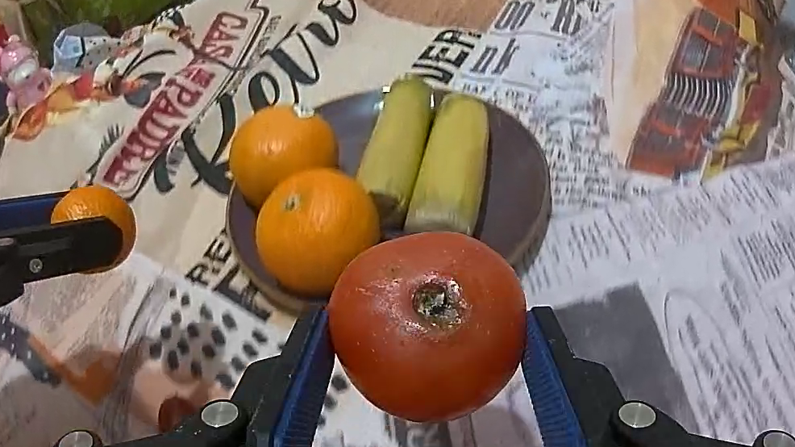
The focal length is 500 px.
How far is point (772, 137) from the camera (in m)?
0.31
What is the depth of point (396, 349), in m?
0.10
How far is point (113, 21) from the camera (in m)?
1.24
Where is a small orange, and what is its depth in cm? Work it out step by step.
Pixel: (318, 219)
Endpoints: (272, 273), (356, 182)
Size in pixels = √((356 − 272)² + (273 − 182)²) = 124 px
Actual size ≈ 6.1 cm
Depth = focal length × actual size / size in pixels = 500 × 6.1 / 124 = 24.6 cm
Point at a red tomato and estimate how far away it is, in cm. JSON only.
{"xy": [426, 314], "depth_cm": 10.5}
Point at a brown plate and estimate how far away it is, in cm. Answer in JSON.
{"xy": [516, 198], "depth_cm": 28.1}
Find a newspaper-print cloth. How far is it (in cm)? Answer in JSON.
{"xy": [709, 256], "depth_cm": 24.8}
